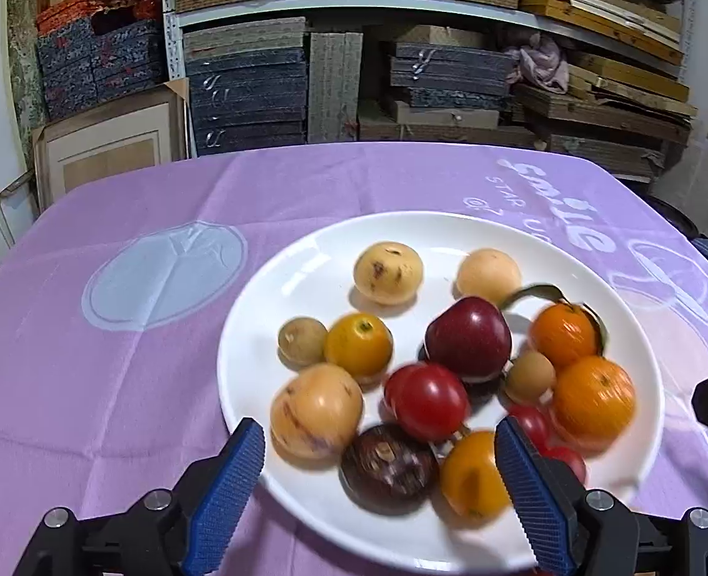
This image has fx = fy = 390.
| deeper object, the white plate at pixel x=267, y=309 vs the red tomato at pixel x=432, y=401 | the white plate |
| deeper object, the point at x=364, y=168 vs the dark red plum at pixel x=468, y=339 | the point at x=364, y=168 |
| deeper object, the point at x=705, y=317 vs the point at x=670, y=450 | the point at x=705, y=317 |
